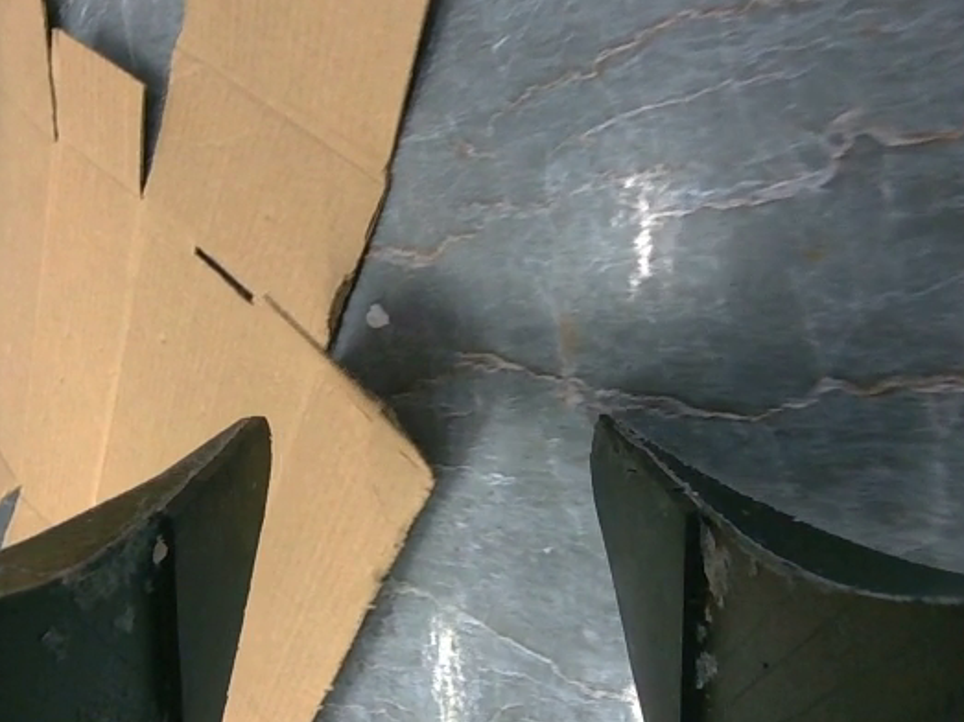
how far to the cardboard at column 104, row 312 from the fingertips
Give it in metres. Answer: 0.169 metres.
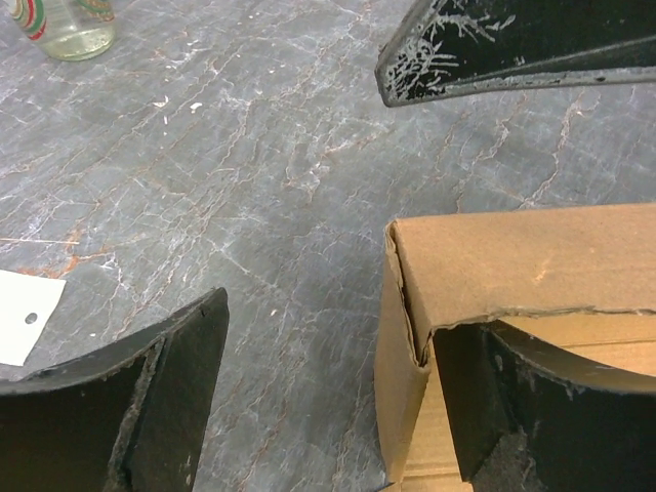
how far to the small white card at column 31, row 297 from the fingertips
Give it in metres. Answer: 0.161 metres.
